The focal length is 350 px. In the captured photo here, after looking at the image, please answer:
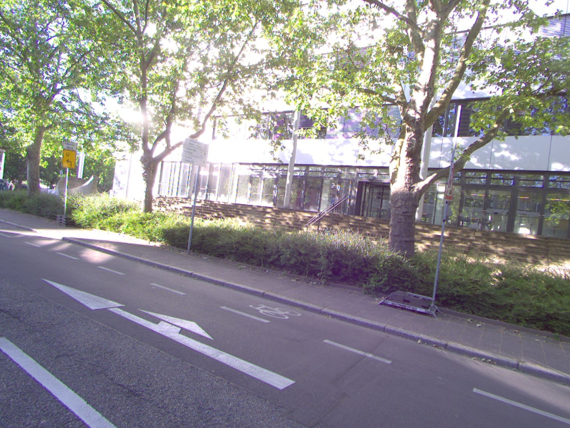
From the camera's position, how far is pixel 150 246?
40.5ft

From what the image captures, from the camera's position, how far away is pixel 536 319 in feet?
21.3

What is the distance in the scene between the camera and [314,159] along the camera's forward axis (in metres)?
24.1

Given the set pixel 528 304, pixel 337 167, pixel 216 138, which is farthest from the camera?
pixel 216 138

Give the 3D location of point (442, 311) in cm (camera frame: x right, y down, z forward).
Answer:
(331, 196, 726)

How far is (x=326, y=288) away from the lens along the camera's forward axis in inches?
335

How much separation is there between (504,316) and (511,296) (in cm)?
89

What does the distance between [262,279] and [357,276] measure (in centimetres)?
238

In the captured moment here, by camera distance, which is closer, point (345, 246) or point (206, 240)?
point (345, 246)

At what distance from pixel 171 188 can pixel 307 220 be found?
66.9 feet

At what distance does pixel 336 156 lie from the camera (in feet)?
76.2

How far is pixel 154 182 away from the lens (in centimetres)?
1434

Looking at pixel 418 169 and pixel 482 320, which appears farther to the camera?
pixel 418 169

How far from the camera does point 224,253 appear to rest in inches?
429

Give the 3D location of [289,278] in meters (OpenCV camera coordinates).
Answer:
(0.13, 1.65, 9.37)

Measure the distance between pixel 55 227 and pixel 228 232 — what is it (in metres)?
8.08

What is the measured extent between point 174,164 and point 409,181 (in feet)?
96.8

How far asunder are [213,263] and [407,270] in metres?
5.52

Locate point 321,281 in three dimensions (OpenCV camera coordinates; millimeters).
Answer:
(930, 1652, 8923)

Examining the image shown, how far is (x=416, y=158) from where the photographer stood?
859 centimetres

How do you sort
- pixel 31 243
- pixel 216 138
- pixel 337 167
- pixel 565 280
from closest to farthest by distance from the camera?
pixel 565 280, pixel 31 243, pixel 337 167, pixel 216 138

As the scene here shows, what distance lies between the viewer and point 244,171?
1126 inches

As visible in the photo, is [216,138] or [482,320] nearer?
[482,320]
